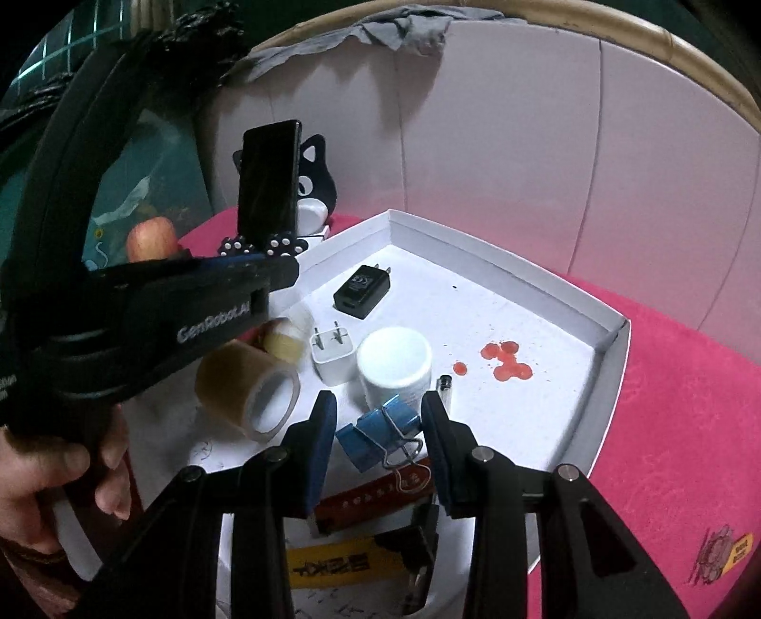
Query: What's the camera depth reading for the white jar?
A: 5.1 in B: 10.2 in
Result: A: 5.1 in
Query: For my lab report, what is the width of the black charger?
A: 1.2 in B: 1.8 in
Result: A: 1.2 in
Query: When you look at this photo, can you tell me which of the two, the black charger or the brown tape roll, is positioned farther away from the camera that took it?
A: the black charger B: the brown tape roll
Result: A: the black charger
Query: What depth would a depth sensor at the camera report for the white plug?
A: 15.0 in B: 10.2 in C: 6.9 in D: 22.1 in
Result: C: 6.9 in
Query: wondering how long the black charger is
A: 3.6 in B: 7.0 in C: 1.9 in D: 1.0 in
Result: C: 1.9 in
